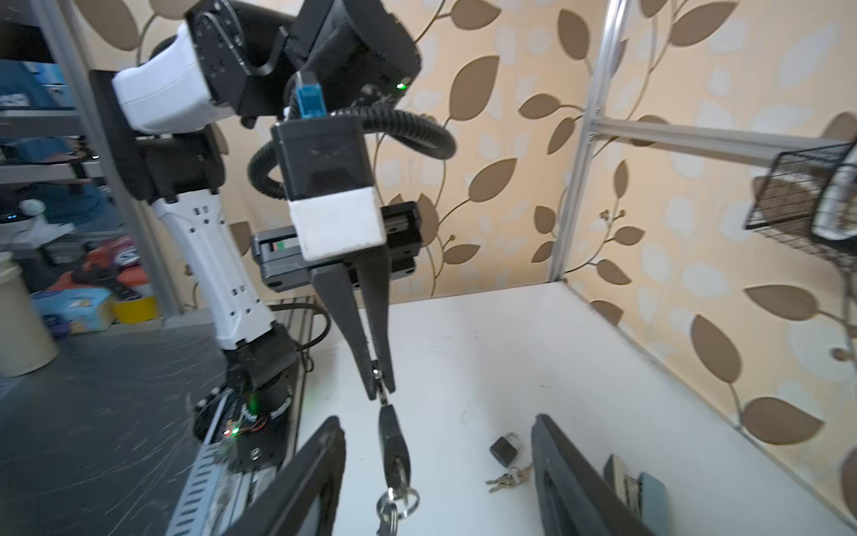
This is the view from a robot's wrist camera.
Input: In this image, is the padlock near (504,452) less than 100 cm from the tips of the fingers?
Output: Yes
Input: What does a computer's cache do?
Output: It keeps recently or often used data close at hand so it can be reached faster.
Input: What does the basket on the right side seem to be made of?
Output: It seems to be made of black metal wire.
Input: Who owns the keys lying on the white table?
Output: I can't tell from the photo who owns them.
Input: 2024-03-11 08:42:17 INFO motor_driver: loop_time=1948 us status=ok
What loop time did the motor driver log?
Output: 1948 us
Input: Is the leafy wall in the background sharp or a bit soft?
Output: A bit soft
